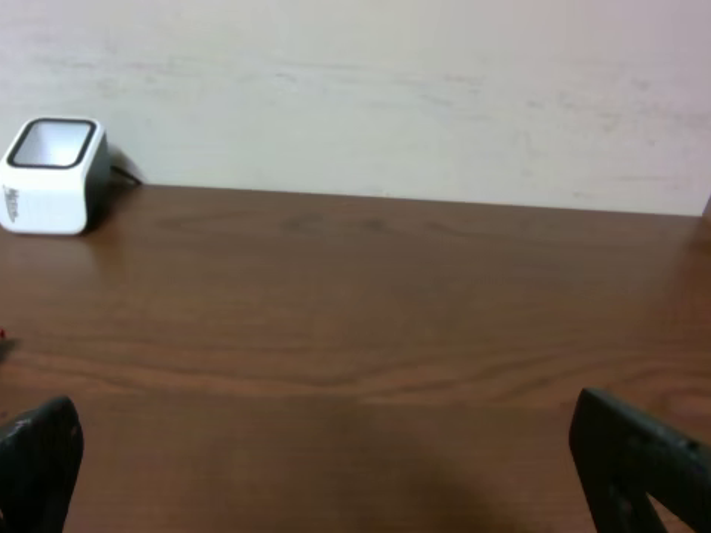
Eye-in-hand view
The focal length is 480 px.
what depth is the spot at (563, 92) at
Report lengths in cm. 56.6 cm
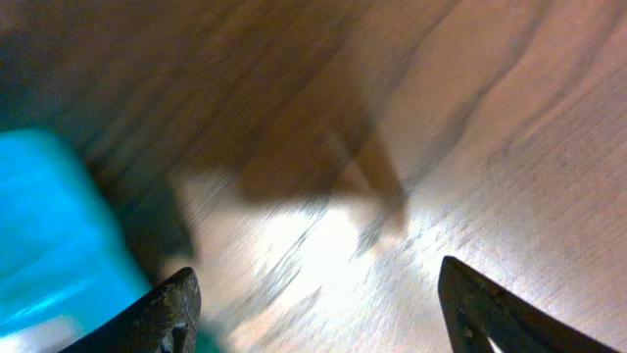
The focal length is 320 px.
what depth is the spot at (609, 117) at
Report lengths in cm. 10.1 cm
